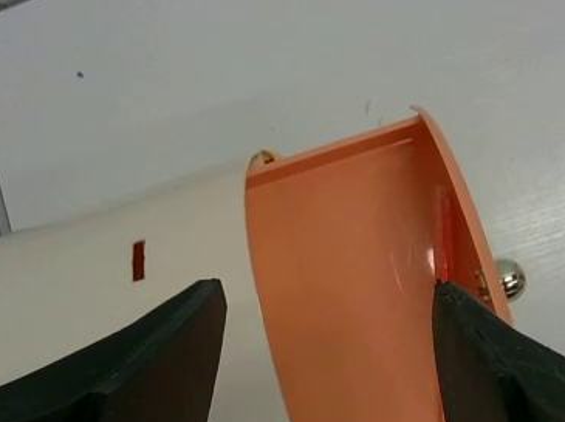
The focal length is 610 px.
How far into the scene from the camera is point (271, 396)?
0.27m

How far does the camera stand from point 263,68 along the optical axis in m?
0.55

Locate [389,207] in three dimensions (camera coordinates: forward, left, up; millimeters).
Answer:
(328, -59, 2)

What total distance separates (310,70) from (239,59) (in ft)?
0.22

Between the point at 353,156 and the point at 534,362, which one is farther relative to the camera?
the point at 353,156

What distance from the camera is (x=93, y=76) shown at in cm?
58.8

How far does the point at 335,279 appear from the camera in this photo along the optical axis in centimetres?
32.8

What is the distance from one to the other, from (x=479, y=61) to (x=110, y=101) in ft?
1.10

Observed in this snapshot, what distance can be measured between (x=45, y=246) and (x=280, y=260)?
12.3cm

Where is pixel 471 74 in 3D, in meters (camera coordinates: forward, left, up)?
(0.505, -0.161, 0.117)

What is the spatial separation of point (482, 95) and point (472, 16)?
71 mm

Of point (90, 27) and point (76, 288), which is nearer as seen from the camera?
point (76, 288)

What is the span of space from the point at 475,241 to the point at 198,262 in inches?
4.96

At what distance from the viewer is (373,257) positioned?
325mm

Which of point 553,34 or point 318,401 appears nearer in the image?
point 318,401

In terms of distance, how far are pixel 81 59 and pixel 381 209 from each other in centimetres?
38.5

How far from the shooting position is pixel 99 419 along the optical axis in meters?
0.08

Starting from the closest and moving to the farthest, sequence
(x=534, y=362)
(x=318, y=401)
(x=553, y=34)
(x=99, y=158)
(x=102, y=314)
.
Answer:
(x=534, y=362) → (x=102, y=314) → (x=318, y=401) → (x=553, y=34) → (x=99, y=158)

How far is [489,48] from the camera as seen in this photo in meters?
0.50

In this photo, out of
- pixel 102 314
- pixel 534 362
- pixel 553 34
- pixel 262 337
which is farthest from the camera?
pixel 553 34

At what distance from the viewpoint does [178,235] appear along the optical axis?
11.74 inches

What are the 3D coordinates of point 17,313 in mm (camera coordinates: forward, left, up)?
(309, 128, -50)

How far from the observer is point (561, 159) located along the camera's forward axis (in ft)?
1.58
